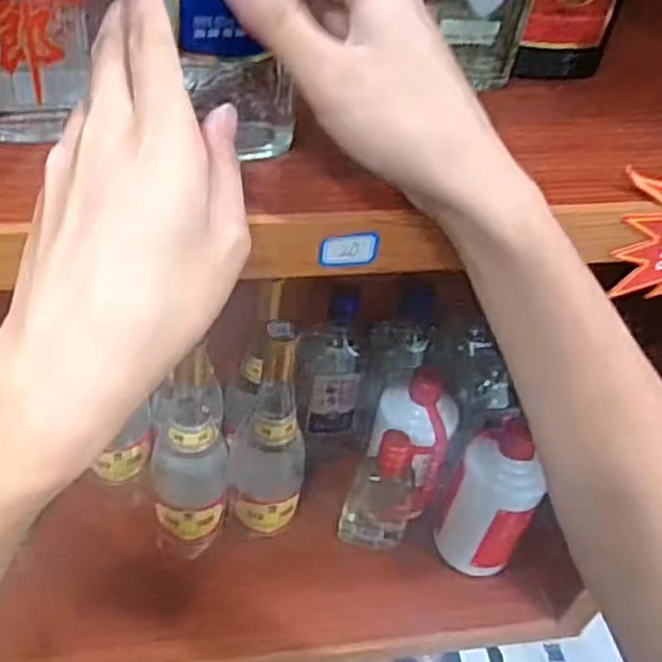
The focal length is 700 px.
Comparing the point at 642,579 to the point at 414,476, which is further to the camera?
the point at 414,476

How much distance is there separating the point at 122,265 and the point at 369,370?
1.679 ft

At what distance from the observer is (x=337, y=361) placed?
2.392ft

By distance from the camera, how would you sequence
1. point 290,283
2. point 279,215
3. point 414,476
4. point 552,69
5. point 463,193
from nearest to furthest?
point 463,193 < point 279,215 < point 552,69 < point 290,283 < point 414,476

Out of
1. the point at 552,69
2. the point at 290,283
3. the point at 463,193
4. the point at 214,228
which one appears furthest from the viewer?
the point at 290,283

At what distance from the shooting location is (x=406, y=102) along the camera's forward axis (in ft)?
0.89

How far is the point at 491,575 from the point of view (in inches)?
28.72

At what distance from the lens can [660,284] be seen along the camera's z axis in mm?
394

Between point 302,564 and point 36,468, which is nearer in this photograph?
point 36,468

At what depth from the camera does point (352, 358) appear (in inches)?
29.03

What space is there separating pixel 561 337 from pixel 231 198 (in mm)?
145

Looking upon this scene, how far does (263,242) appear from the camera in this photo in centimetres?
31.6

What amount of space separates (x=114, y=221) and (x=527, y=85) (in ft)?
1.05

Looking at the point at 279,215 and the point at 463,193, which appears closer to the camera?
the point at 463,193

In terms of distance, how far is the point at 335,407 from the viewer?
0.74m

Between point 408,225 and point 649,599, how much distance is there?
7.60 inches

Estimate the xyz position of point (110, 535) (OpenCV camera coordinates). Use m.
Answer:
(-0.244, 0.224, 0.764)

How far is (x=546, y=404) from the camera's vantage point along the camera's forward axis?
12.68 inches

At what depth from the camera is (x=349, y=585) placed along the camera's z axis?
739 millimetres

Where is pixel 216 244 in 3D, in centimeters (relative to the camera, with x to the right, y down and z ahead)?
(-4.1, -3.1, 24.9)

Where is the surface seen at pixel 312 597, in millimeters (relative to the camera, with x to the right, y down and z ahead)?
(-22, 266, 725)

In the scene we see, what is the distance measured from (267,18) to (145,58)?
0.177 ft

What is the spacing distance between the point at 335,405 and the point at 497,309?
1.441 feet
